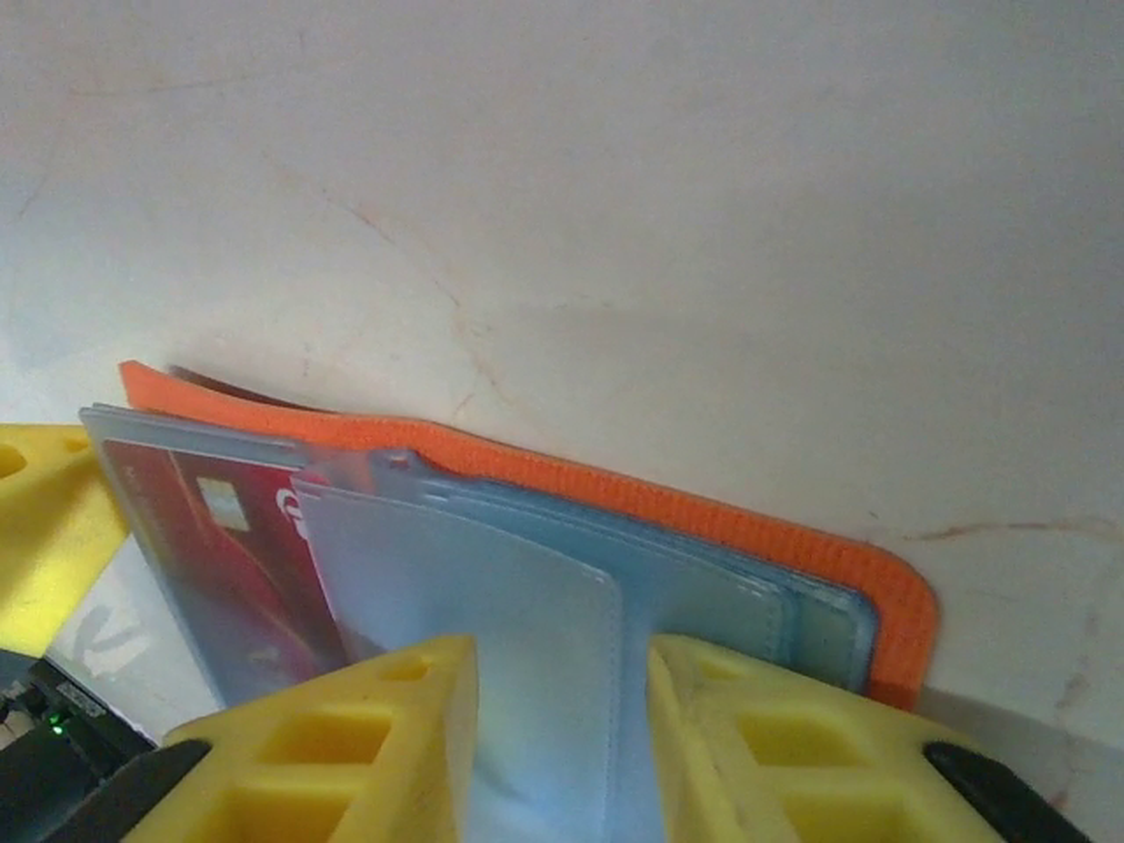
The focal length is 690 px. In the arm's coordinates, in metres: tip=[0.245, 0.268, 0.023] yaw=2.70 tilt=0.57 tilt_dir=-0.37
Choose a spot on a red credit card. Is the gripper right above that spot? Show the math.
Red credit card: at (216, 518)
Going straight down, the gripper lands at: (586, 645)
Offset right in the image ≈ -0.076 m
Offset up in the image ≈ -0.004 m
Image right, in the arm's axes = (cos(yaw), sin(yaw)) = (cos(2.70), sin(2.70)) = (-0.904, 0.427)
Image up, in the arm's axes = (-sin(yaw), cos(yaw)) = (-0.427, -0.904)
Move = offset right × image right + offset up × image up = -0.076 × (-0.904, 0.427) + (-0.004) × (-0.427, -0.904) = (0.070, -0.029) m
Goal = tip + move = (0.245, 0.268) + (0.070, -0.029) = (0.315, 0.239) m
Length of the move = √(0.070² + (-0.029)²) = 0.076 m
Lined up (within 0.02 m)? 0.076 ≥ 0.02, so no
